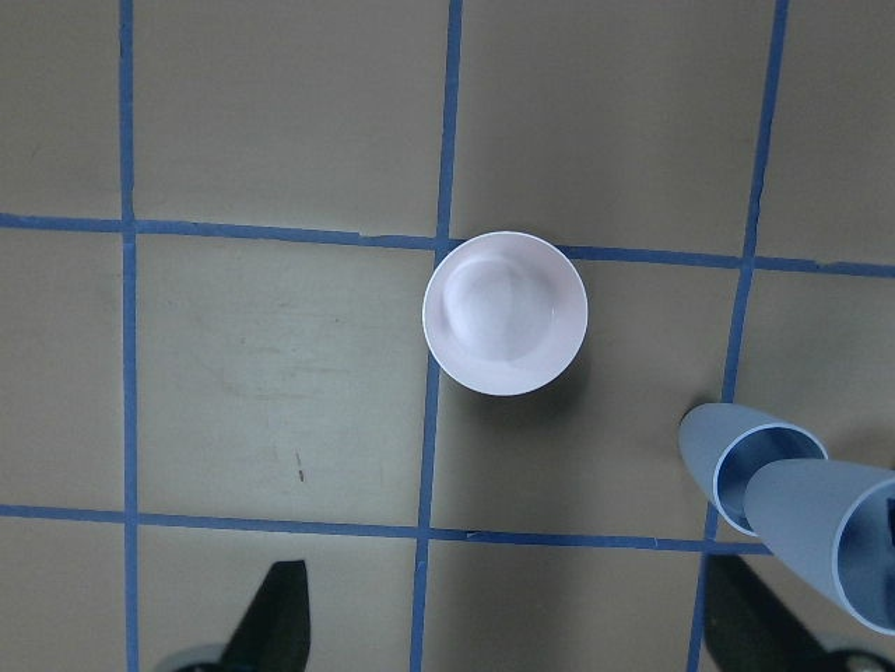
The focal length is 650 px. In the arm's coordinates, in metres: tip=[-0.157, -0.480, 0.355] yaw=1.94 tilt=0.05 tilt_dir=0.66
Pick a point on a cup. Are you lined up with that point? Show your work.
Cup: pixel (725, 440)
Where the gripper would land: (461, 344)
Error right in the picture: about 0.174 m
Error up in the picture: about -0.054 m
Picture right, in the arm's axes = (cos(yaw), sin(yaw)) = (cos(1.94), sin(1.94)) = (-0.361, 0.933)
Picture up, in the arm's axes = (-sin(yaw), cos(yaw)) = (-0.933, -0.361)
Move = error right * picture right + error up * picture up = 0.174 * (-0.361, 0.933) + (-0.054) * (-0.933, -0.361) = (-0.012, 0.182) m
Target = tip + move = (-0.157, -0.480) + (-0.012, 0.182) = (-0.169, -0.298) m
Length of the move = sqrt((-0.012)^2 + 0.182^2) = 0.182 m
Lined up (within 0.02 m)? 0.182 >= 0.02, so no
